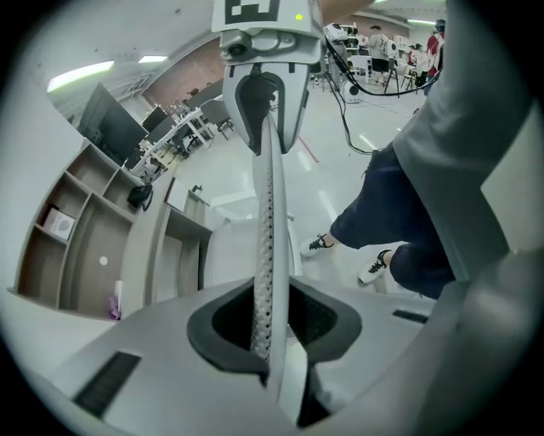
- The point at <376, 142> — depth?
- 1101 mm
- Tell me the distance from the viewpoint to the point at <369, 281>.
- 646 mm
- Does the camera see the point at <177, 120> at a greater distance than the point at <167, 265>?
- yes
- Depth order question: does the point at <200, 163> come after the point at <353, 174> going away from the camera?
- yes
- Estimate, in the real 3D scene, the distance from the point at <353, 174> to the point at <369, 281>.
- 911 mm
